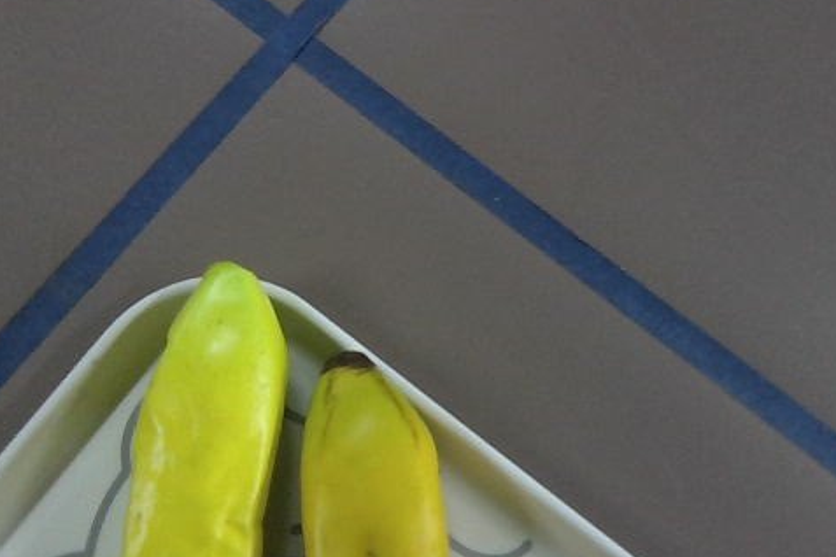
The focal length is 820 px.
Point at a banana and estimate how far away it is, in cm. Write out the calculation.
Location: (372, 512)
Opposite edges: (302, 519), (443, 510)
Size in pixels = sqrt((443 - 302)^2 + (519 - 510)^2) = 141 px
True size ≈ 3.1 cm
Depth = focal length * true size / size in pixels = 820 * 3.1 / 141 = 18.0 cm
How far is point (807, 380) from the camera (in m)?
0.221
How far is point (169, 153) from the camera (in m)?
0.221
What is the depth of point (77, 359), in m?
0.208
